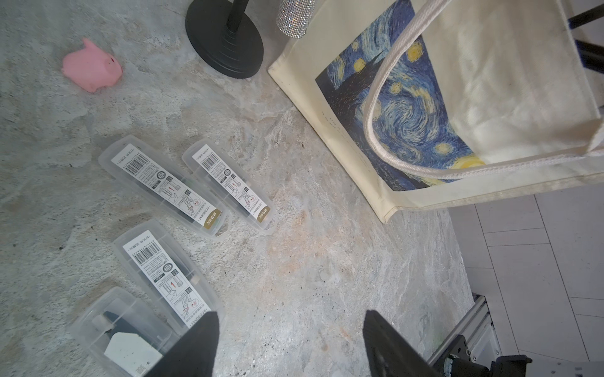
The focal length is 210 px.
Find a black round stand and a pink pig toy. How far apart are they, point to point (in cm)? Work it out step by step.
Black round stand: pixel (223, 33), depth ≈ 29.8 cm
Pink pig toy: pixel (91, 67), depth ≈ 20.1 cm
Gap in the image plane ≈ 13.8 cm
Depth gap = 29.8 - 20.1 = 9.7 cm
Straight-line distance = √(gap in the image plane² + depth gap²) = √(13.8² + 9.7²) = 16.9 cm
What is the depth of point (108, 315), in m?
0.186
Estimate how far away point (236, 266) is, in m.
0.258
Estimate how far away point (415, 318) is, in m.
0.429
